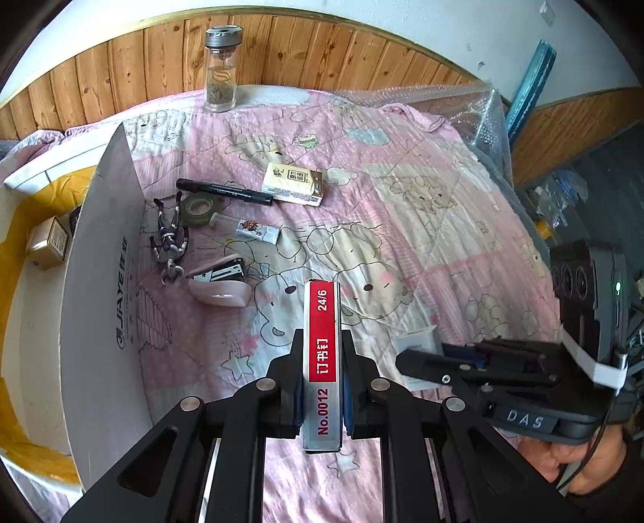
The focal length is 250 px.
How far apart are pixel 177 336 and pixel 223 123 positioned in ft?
1.243

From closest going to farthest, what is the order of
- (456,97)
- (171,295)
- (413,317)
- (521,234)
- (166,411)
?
(166,411) < (171,295) < (413,317) < (521,234) < (456,97)

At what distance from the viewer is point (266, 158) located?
0.340 m

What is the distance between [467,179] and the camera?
0.481 meters

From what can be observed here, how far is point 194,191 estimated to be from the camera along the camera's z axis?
0.274 m

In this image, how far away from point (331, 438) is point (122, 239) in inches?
9.12

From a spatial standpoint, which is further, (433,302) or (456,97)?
(456,97)

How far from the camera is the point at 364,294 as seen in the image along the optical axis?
0.864 ft

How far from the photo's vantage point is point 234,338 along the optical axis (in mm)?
210

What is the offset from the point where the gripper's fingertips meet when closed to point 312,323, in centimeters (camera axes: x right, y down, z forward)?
(-0.3, -1.5, -3.6)

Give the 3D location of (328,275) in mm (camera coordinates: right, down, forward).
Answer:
(7, 3, 264)

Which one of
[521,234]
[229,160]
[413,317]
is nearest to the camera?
[413,317]

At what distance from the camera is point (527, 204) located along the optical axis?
3.520ft

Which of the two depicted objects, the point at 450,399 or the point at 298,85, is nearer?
the point at 450,399

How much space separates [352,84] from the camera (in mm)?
497

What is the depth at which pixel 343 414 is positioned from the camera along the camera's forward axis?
8.3 cm

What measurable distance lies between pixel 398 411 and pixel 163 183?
0.360 m

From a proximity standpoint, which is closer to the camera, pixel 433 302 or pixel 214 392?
pixel 214 392

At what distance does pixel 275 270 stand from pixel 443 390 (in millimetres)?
225

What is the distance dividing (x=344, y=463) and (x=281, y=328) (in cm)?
14.3

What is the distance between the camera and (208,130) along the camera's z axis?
0.352 meters

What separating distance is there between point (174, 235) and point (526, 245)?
666 millimetres

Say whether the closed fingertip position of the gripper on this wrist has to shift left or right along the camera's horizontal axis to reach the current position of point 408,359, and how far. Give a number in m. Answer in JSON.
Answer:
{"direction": "right", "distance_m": 0.059}

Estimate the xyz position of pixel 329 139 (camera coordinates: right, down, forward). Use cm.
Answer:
(1.3, -24.1, 40.1)

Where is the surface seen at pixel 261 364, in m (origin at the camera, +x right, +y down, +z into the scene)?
(-0.053, 0.082, 0.204)

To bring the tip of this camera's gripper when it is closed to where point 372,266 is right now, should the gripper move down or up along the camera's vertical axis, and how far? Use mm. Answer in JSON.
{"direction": "up", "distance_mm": 41}

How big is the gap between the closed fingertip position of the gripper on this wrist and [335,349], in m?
0.041
